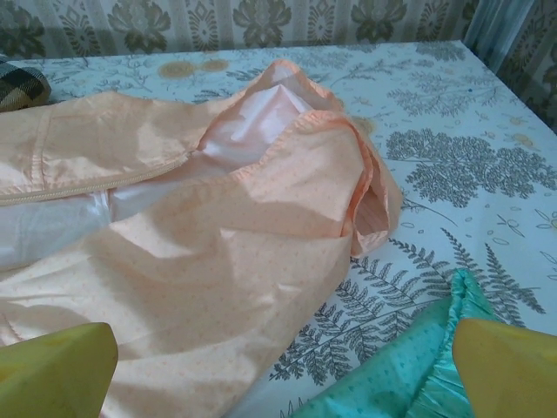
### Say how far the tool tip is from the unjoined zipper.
19.6 cm

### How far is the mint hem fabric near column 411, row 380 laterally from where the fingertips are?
6.1 cm right

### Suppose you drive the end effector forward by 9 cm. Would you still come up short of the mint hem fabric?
no

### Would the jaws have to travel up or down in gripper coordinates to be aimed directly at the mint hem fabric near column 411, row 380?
down

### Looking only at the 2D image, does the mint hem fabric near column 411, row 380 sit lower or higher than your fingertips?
lower

